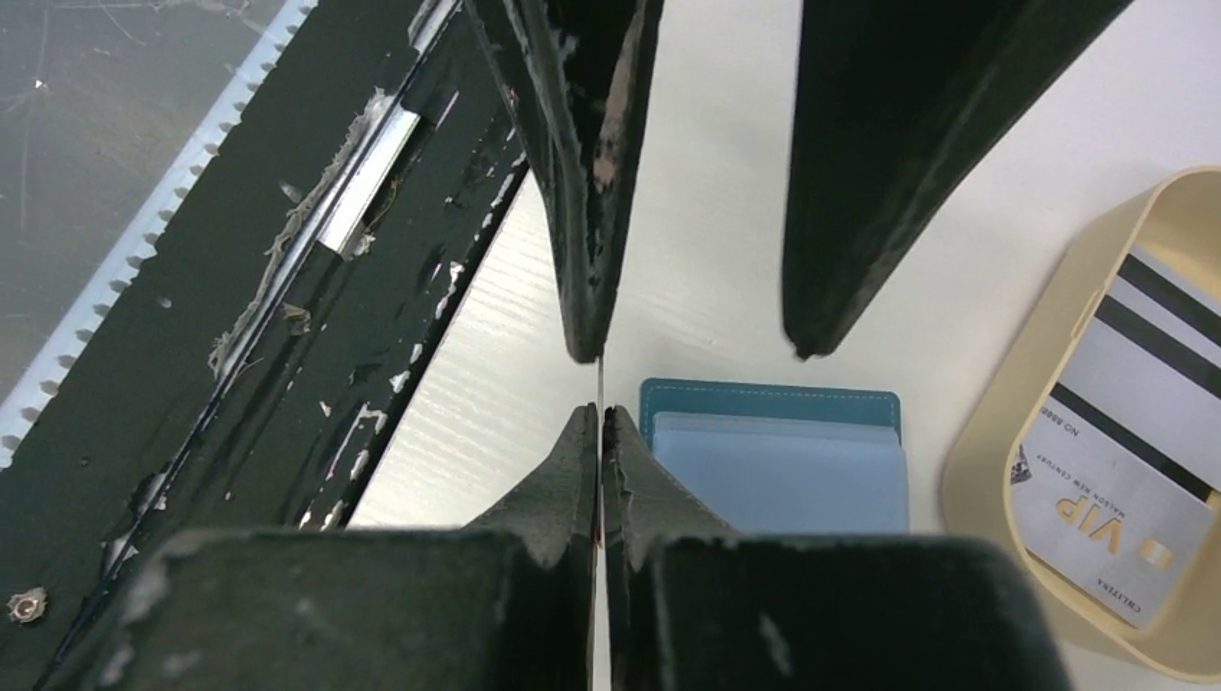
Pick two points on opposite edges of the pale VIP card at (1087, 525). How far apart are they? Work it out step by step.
Actual size ≈ 5.4 cm
Edges: (1057, 569), (1136, 458)
Apparent size = √((1136 − 1057)² + (569 − 458)²) = 136 px
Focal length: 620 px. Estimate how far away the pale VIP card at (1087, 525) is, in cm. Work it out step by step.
Distance from the camera = focal length × actual size / apparent size = 620 × 5.4 / 136 = 24.6 cm
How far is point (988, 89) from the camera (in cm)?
7.7
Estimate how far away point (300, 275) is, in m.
0.245
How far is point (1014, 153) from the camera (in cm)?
28.5
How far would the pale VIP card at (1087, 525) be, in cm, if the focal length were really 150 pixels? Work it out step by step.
Distance from the camera = focal length × actual size / apparent size = 150 × 5.4 / 136 = 6.0 cm
